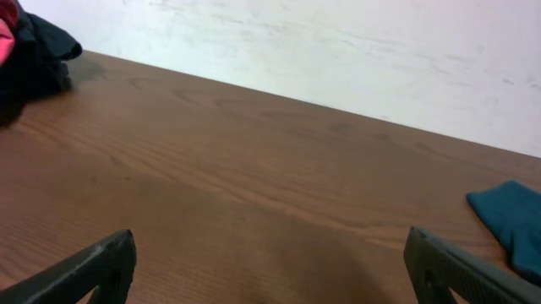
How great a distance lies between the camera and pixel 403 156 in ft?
1.57

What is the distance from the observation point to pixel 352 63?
0.54 m

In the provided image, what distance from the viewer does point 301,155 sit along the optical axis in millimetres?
438

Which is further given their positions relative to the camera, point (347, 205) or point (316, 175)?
point (316, 175)

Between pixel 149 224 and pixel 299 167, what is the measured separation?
218 mm

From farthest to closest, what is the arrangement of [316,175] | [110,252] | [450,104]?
[450,104] > [316,175] > [110,252]

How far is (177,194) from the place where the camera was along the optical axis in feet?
1.10

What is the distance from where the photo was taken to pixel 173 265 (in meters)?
0.26

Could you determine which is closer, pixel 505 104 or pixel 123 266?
pixel 123 266

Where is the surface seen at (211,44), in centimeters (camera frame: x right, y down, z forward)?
(-12.4, -23.5, 60.2)

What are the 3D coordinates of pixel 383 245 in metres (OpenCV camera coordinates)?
(0.132, 0.109, 0.313)

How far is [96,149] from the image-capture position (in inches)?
15.10

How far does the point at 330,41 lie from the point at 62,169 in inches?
19.17

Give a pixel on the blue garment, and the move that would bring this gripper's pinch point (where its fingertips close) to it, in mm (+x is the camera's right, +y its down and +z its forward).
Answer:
(511,220), offset (313, 55, 254)

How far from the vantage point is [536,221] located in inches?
13.64

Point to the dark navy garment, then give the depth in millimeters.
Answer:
(38, 51), 464 millimeters

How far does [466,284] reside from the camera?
0.220 ft

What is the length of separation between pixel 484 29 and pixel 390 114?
20.5cm

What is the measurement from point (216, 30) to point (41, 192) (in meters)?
0.44
